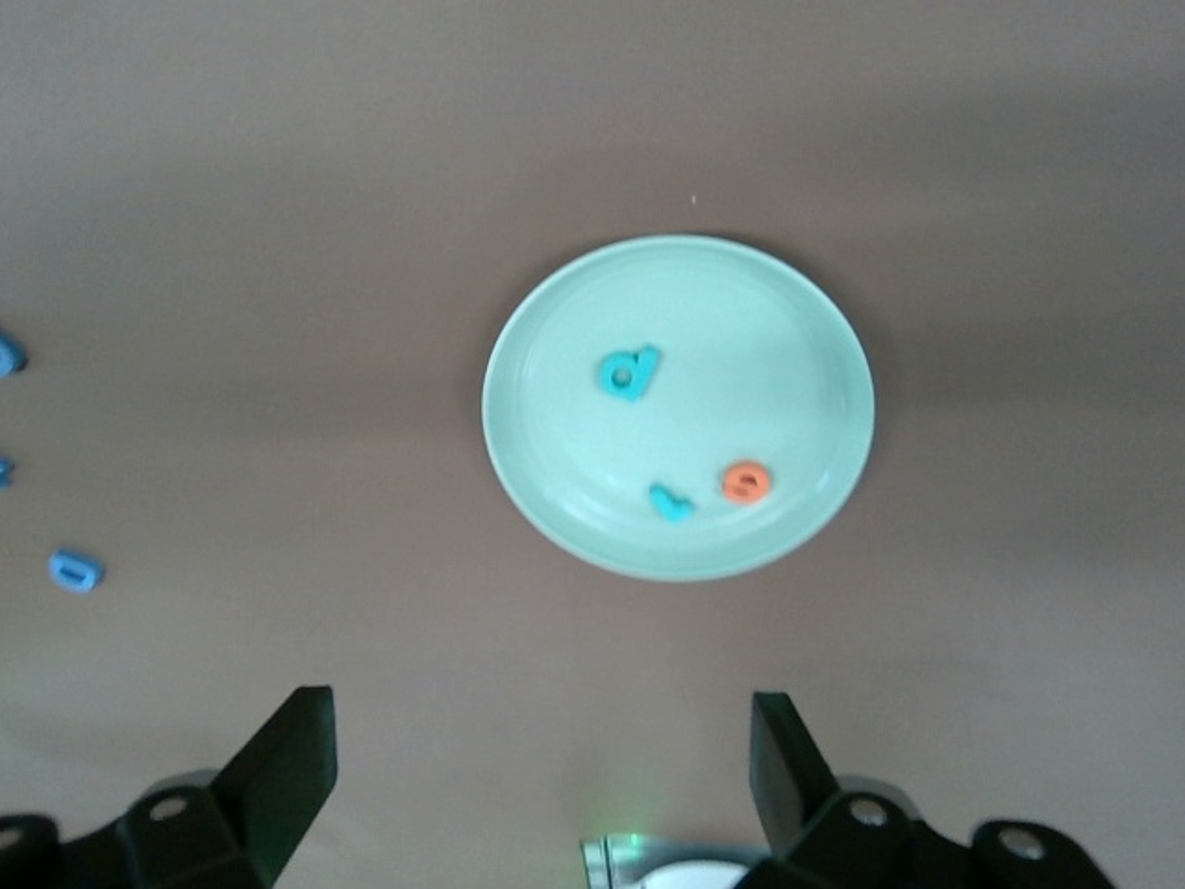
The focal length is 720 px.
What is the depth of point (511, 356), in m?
0.365
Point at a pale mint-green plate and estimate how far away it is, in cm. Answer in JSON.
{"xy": [763, 378], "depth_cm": 37.1}
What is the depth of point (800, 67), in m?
0.297
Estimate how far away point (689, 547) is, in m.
0.422
